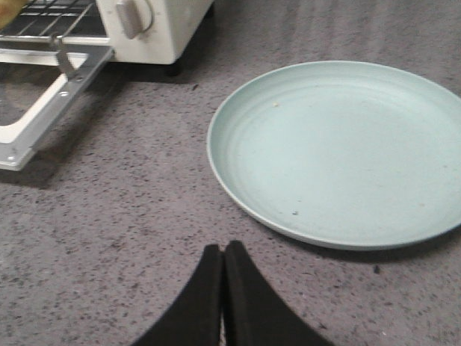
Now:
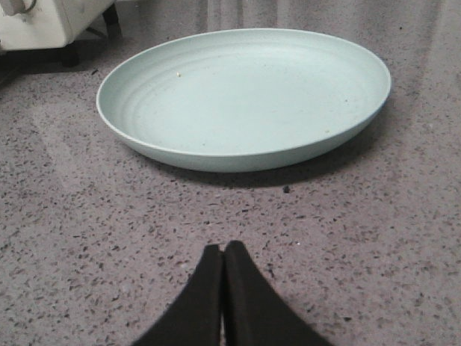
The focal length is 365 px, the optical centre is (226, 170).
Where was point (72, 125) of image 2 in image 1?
[179, 155]
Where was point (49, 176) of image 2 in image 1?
[165, 213]
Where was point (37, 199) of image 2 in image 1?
[157, 237]
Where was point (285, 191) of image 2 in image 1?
[375, 271]
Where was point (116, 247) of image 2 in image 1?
hidden
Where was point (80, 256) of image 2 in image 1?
hidden
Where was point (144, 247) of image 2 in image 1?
hidden
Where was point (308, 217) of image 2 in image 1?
[396, 305]
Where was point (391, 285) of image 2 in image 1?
out of view
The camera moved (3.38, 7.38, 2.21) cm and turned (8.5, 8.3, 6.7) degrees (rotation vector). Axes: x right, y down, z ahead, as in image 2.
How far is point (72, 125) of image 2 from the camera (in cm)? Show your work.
Match in image 1: (179, 155)
Lens distortion: small
Corrected for the turn = (179, 155) rotated by (-8.5, -8.3, -6.7) degrees = (125, 219)
Disparity in y = 219 − 125 = 94 px
Pixels from centre = 219 − 170 = 49 px
Depth = (focal length × move down − pixels from centre × move ahead) ÷ disparity = (365 × 7.38 − 49 × 2.21) ÷ 94 = (2693.7 − 108.29) ÷ 94 = 2585.41 ÷ 94 = 27.5 cm
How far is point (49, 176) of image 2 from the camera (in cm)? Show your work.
Match in image 1: (165, 213)
Lens distortion: small
Corrected for the turn = (165, 213) rotated by (-8.5, -8.3, -6.7) degrees = (115, 282)
Disparity in y = 282 − 176 = 106 px
Pixels from centre = 282 − 170 = 112 px
Depth = (focal length × move down − pixels from centre × move ahead) ÷ disparity = (365 × 7.38 − 112 × 2.21) ÷ 106 = (2693.7 − 247.52) ÷ 106 = 2446.18 ÷ 106 = 23.1 cm
